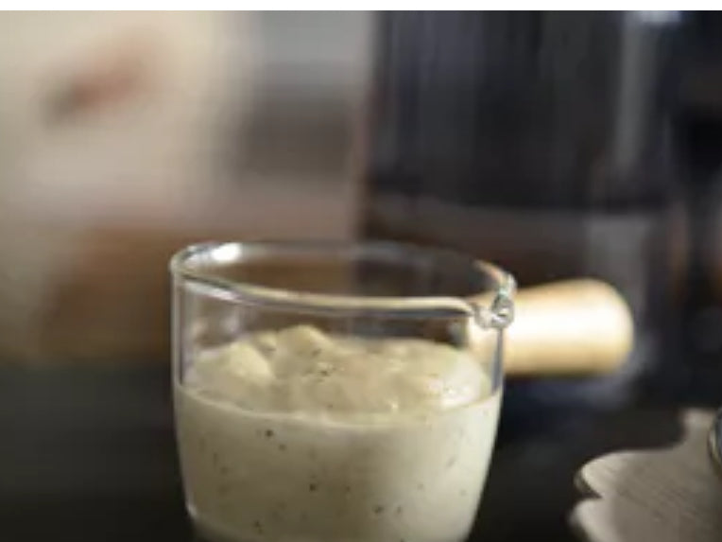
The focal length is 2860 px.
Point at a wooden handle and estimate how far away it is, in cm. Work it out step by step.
Location: (568, 330)
Edge pixels: (506, 340), (631, 320)
Apparent span = sqrt((631 - 506)**2 + (340 - 320)**2) = 127 px
Physical span ~ 3.1 cm
Distance from the camera = focal length * physical span / apparent span = 2860 * 3.1 / 127 = 69.8 cm
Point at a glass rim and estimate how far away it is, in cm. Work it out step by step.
Location: (297, 299)
Edge pixels: (169, 262), (512, 293)
Apparent span = sqrt((512 - 169)**2 + (293 - 262)**2) = 344 px
Physical span ~ 7.1 cm
Distance from the camera = focal length * physical span / apparent span = 2860 * 7.1 / 344 = 59.0 cm
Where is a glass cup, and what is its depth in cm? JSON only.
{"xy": [335, 400], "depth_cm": 55.8}
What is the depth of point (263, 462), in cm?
55.5
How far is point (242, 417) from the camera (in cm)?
55.7
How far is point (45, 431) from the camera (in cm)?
64.6
